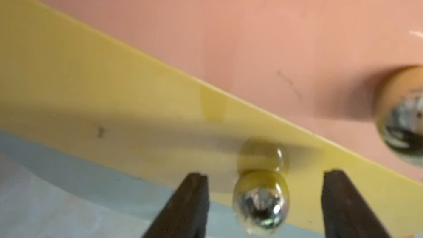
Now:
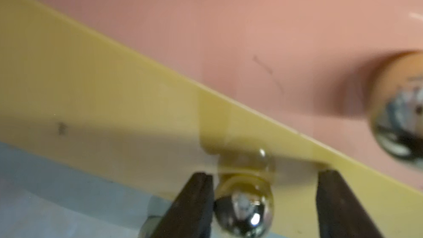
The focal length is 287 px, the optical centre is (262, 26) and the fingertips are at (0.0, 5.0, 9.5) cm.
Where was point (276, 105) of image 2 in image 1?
[294, 110]
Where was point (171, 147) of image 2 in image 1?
[196, 146]
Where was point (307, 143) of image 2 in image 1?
[320, 142]
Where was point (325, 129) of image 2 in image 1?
[336, 130]
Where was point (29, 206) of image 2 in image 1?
[57, 201]
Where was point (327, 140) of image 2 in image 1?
[338, 139]
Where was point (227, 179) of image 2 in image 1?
[247, 175]
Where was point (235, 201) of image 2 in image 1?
[255, 194]
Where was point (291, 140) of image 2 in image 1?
[305, 139]
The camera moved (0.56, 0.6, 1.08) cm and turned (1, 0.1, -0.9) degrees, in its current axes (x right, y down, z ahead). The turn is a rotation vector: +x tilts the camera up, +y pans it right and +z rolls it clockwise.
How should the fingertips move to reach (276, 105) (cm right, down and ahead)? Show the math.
Same point in image 1: (294, 110)
Lens distortion: small
Without the rotation = (294, 110) rotated by (-1, -0.1, 0.9) degrees = (292, 116)
Parallax in x = 292 - 276 = 16 px
Pixels from centre = 292 - 262 = 30 px
Depth = (focal length × move right - pixels from centre × move ahead) / parallax = (287 × 0.56 - 30 × 1.08) / 16 = (160.72 - 32.4) / 16 = 128.32 / 16 = 8.0 cm
Right of the camera = (x - centre x) × depth / focal length = (276 - 262) × 8.0 / 287 = 0.4 cm
Down from the camera = (y - centre y) × depth / focal length = (105 - 26) × 8.0 / 287 = 2.2 cm
Offset = (right, down, depth) - fingertips = (0.4, 2.2, 8.0) - (0.0, 5.0, 9.5) = (0.4, -2.8, -1.5) cm
Between the fingers? no
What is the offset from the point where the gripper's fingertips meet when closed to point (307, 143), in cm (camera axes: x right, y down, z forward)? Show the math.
Same point in image 1: (320, 142)
Lens distortion: small
Without the rotation = (320, 142) rotated by (-1, -0.1, 0.9) degrees = (318, 149)
Parallax in x = 318 - 307 = 11 px
Pixels from centre = 318 - 262 = 56 px
Depth = (focal length × move right - pixels from centre × move ahead) / parallax = (287 × 0.56 - 56 × 1.08) / 11 = (160.72 - 60.48) / 11 = 100.24 / 11 = 9.1 cm
Right of the camera ≈ 1.4 cm
Down from the camera ≈ 3.5 cm
Offset = (right, down, depth) - fingertips = (1.4, 3.5, 9.1) - (0.0, 5.0, 9.5) = (1.4, -1.5, -0.4) cm
Between the fingers? maybe
